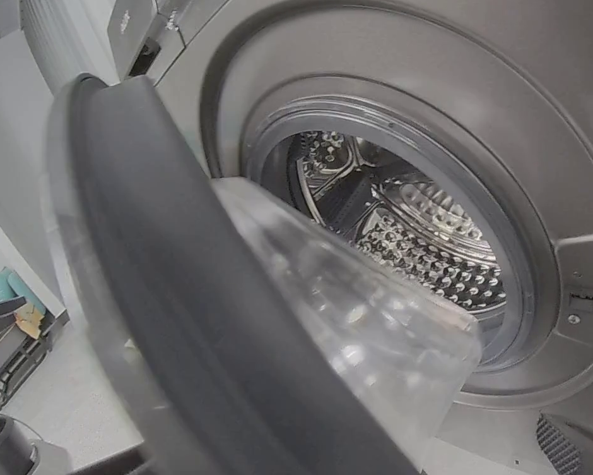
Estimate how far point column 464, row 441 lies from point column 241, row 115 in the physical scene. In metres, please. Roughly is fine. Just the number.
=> 0.58
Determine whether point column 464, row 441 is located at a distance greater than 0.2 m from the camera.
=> yes
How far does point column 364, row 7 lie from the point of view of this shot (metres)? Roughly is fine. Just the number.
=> 0.15
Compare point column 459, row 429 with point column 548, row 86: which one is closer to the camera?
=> point column 548, row 86
